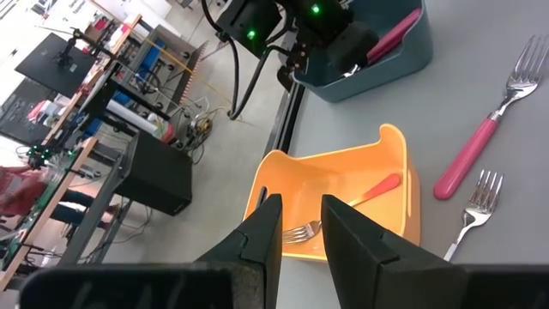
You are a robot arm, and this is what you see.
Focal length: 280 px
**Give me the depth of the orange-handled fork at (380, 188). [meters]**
0.34

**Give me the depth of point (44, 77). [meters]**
2.30

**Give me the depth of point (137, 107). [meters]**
3.64

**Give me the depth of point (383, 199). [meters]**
0.33

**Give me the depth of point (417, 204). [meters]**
0.28

